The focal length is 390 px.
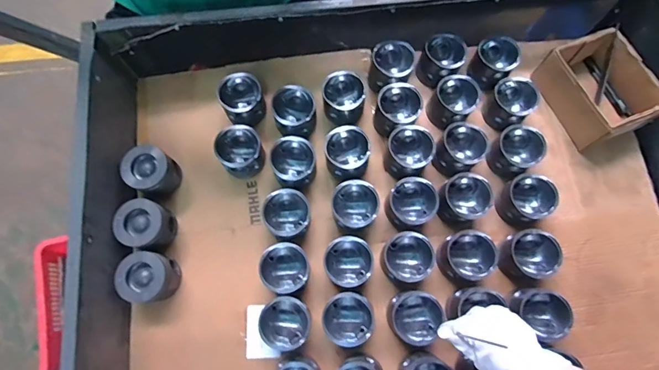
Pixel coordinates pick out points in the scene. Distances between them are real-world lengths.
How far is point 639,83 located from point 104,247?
40.99 inches

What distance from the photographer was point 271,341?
635mm

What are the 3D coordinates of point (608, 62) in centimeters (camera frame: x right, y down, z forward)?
(58.1, -25.6, 80.2)

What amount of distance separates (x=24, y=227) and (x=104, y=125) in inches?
35.62

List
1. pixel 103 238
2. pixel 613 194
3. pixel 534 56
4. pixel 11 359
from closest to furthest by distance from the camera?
pixel 103 238, pixel 613 194, pixel 534 56, pixel 11 359

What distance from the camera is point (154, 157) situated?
0.716m

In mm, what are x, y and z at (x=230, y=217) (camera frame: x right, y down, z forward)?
(-193, 64, 748)

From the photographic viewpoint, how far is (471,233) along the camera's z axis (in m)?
0.662

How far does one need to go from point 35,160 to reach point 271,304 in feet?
4.277

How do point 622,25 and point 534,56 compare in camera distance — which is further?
point 534,56

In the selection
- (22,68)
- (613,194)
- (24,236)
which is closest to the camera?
(613,194)

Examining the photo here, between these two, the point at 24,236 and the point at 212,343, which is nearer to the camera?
the point at 212,343

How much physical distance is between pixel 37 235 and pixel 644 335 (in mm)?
1681

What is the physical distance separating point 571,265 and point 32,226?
5.211 ft

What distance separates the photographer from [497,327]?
51.6 centimetres

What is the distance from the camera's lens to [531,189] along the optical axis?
715 mm

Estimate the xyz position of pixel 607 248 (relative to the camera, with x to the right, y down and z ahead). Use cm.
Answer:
(51.5, 11.8, 71.2)

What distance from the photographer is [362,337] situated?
62.9 cm

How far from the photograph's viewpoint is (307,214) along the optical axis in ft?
2.312

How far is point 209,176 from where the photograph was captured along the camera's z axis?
0.765 m

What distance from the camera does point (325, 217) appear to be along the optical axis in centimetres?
74.7

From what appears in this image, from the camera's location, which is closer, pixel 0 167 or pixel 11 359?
pixel 11 359

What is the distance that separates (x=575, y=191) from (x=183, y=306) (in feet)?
2.561
